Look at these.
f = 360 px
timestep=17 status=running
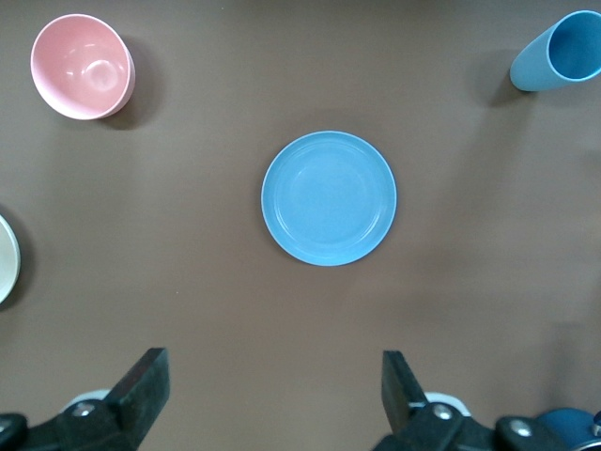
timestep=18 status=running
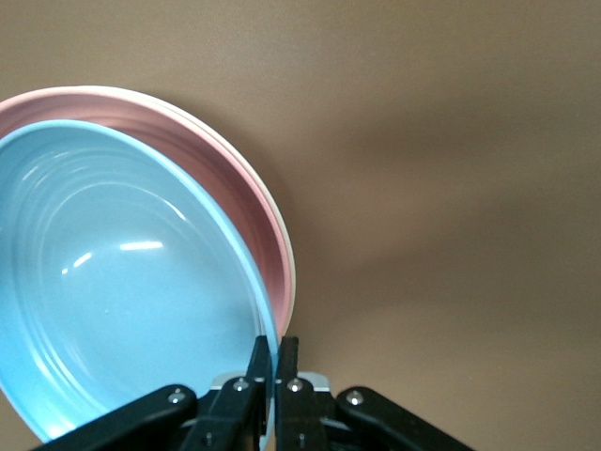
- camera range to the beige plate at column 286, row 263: 19 cm
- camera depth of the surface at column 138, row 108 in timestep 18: 17 cm
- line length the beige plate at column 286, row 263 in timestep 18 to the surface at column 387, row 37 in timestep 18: 12 cm
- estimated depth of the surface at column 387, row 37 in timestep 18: 17 cm
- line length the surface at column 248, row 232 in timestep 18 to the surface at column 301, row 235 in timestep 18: 3 cm
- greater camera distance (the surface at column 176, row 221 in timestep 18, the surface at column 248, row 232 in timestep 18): The surface at column 248, row 232 in timestep 18
